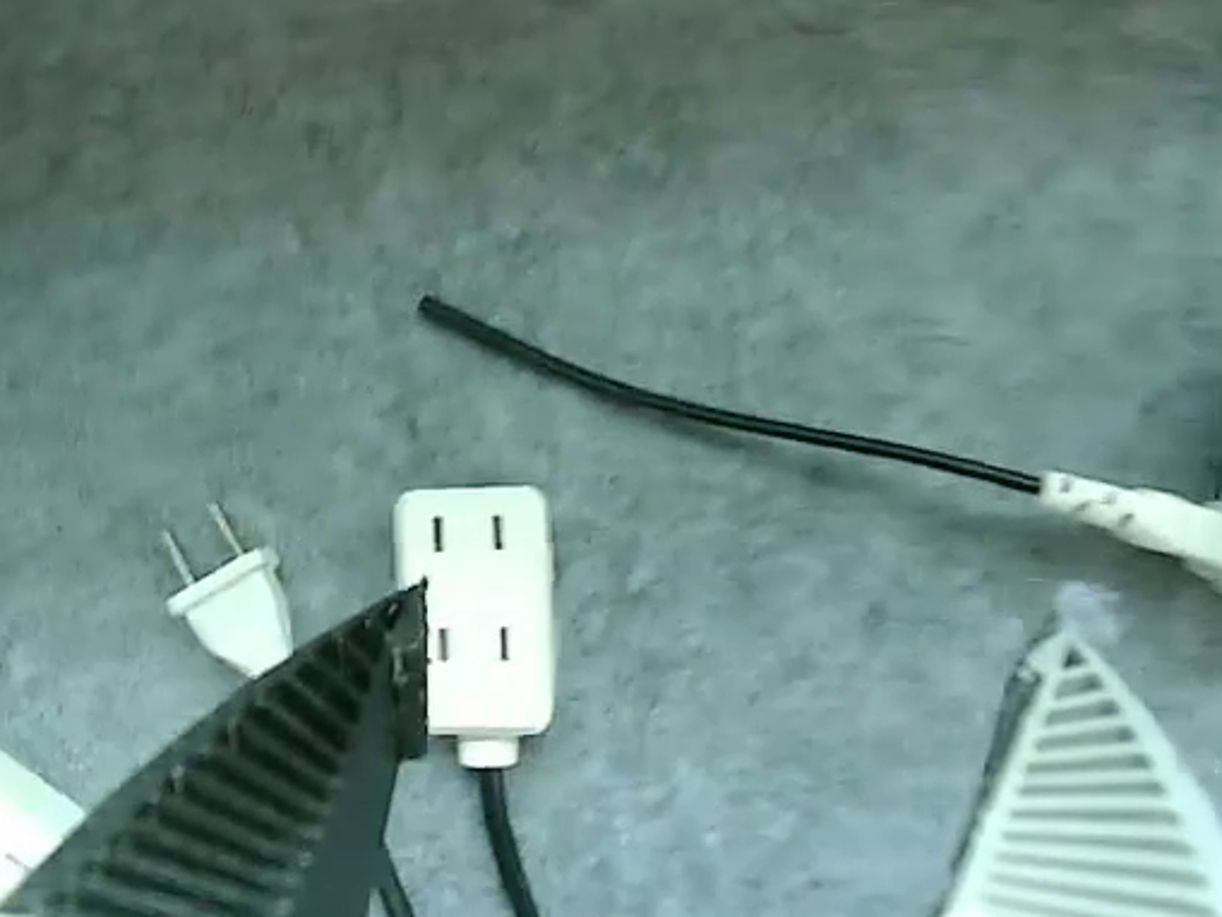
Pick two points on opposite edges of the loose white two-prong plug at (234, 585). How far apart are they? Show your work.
Real size ≈ 2.4 cm
Edges: (191, 629), (271, 549)
Apparent size = √((271 − 191)² + (629 − 549)²) = 113 px
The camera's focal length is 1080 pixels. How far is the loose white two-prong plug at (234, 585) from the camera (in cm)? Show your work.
Depth = focal length × real size ÷ apparent size = 1080 × 2.4 ÷ 113 = 22.9 cm
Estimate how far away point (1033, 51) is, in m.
0.24
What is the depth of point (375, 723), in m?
0.12
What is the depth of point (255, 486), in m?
0.25
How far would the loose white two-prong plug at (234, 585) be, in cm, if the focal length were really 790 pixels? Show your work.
Depth = focal length × real size ÷ apparent size = 790 × 2.4 ÷ 113 = 16.8 cm
